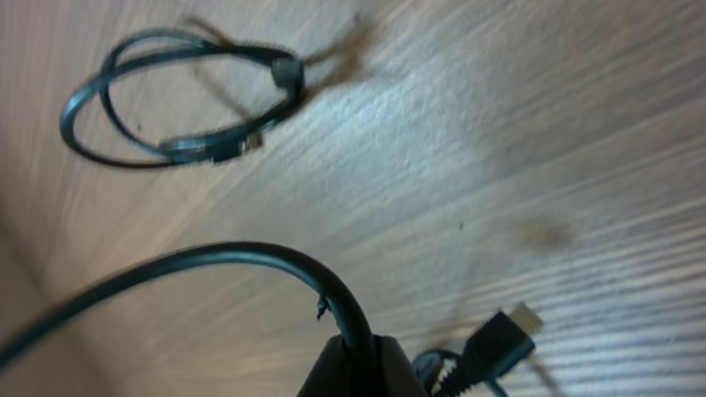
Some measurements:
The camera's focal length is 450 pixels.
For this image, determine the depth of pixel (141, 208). 433 millimetres.
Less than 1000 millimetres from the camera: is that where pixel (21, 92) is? Yes.
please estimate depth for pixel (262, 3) 245 millimetres.
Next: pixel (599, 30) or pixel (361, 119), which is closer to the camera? Pixel (599, 30).
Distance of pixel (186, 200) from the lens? 377 millimetres.
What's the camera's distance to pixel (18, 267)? 804 millimetres.
